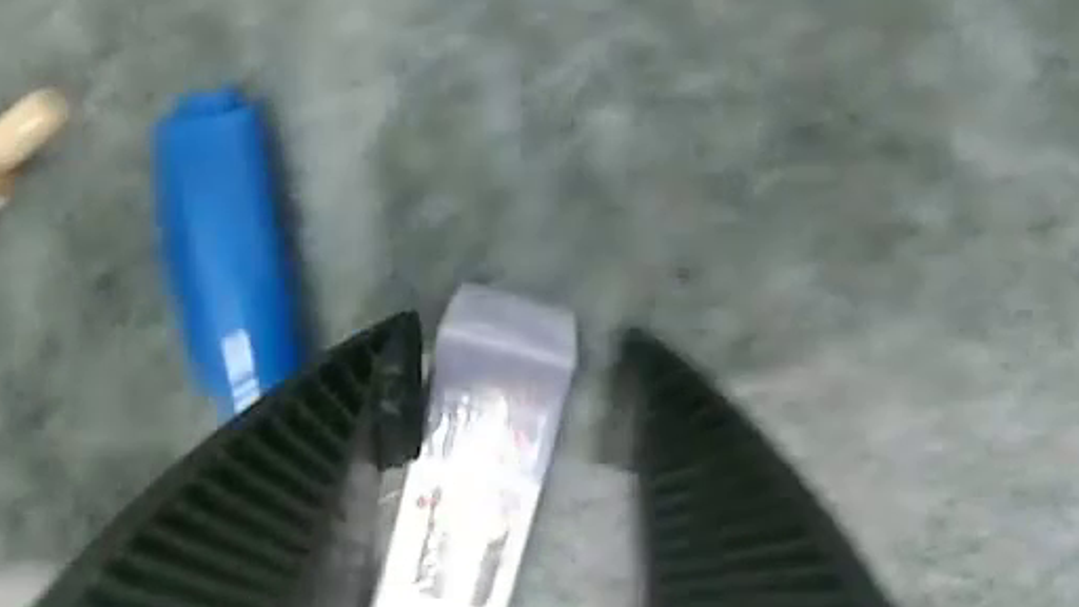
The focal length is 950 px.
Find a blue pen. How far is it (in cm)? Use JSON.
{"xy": [224, 247], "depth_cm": 11.6}
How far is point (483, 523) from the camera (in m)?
0.12
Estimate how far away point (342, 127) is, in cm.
11.9
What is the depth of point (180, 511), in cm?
9.2
